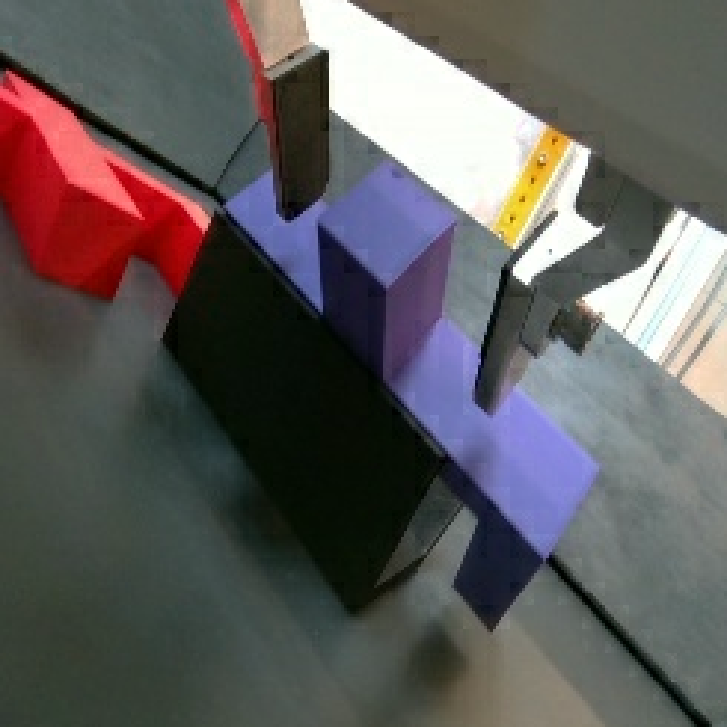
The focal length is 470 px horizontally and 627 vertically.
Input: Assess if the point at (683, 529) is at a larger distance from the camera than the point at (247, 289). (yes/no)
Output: Yes
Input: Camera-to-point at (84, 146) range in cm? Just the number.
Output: 20.8
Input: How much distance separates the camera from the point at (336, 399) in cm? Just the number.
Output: 15.6
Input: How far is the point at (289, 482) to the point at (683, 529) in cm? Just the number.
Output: 32.8
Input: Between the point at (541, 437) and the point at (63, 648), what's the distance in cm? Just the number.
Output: 12.8
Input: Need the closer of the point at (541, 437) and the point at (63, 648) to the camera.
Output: point at (63, 648)
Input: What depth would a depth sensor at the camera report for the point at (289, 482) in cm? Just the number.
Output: 16.2
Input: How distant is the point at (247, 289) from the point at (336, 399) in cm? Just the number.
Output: 5.1
